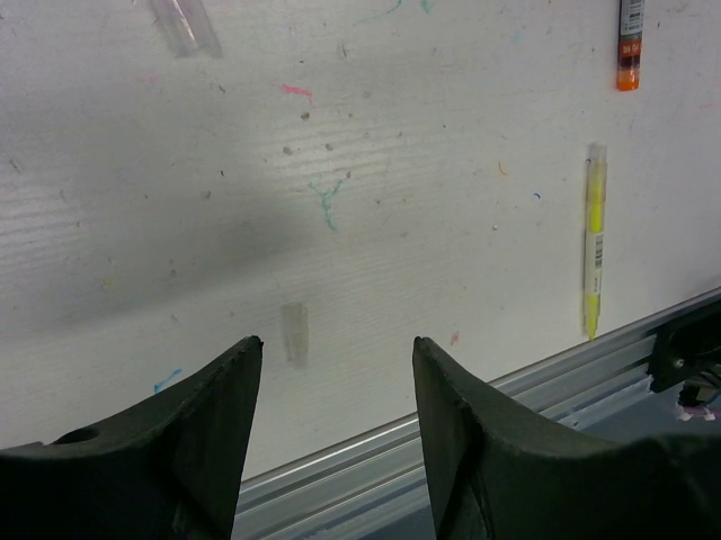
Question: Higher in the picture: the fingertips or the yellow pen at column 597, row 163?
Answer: the yellow pen at column 597, row 163

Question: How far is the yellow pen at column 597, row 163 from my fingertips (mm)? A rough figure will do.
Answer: ~195 mm

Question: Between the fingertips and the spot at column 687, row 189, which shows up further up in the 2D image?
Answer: the spot at column 687, row 189

